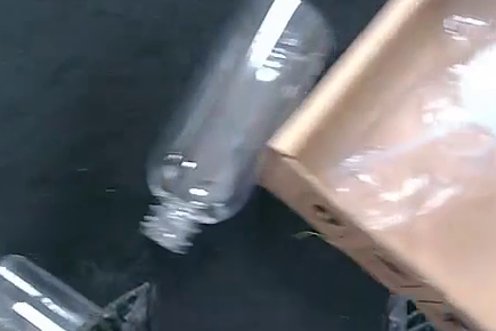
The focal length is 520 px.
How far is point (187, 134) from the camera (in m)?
0.206
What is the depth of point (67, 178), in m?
0.233
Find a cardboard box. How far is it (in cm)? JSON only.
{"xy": [490, 265], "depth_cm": 23.2}
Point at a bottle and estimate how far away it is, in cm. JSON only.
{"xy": [265, 63], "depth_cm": 21.1}
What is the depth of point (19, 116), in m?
0.235
